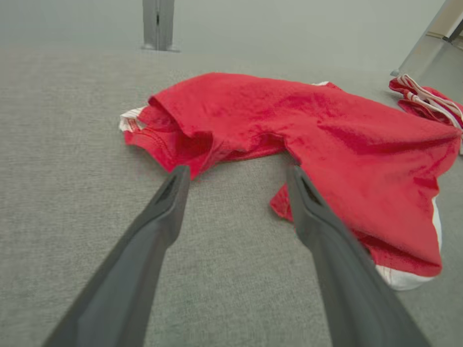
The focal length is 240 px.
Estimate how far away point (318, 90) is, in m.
0.27
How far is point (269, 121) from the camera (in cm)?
24.5
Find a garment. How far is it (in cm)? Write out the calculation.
Pixel: (375, 153)
Endpoints: (142, 107), (436, 212)
Size in the image = sqrt((436 - 142)^2 + (212 - 107)^2) = 312 px
Physical size ≈ 31.4 cm
Distance = focal length * physical size / size in the image = 240 * 31.4 / 312 = 24.2 cm
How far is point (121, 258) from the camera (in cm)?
6.3
